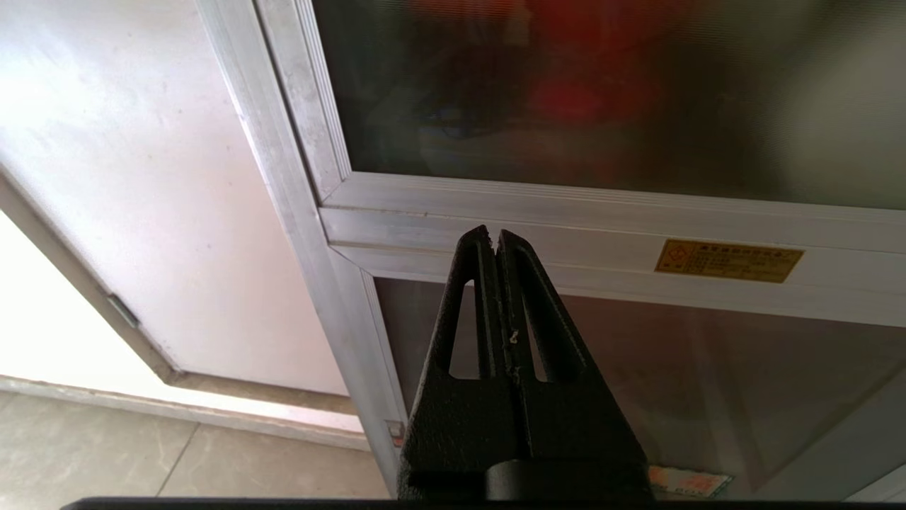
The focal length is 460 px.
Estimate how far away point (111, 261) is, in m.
0.859
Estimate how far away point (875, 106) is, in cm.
26.5
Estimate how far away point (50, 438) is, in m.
1.233
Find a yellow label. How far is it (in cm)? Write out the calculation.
Position in the image: (730, 260)
Edge pixels: (660, 255), (794, 267)
Size in pixels = sqrt((794 - 660)^2 + (267 - 255)^2) = 135 px
Actual size ≈ 9.1 cm
Depth = focal length * actual size / size in pixels = 460 * 9.1 / 135 = 31.0 cm
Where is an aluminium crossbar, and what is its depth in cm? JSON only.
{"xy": [602, 227], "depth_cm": 33.0}
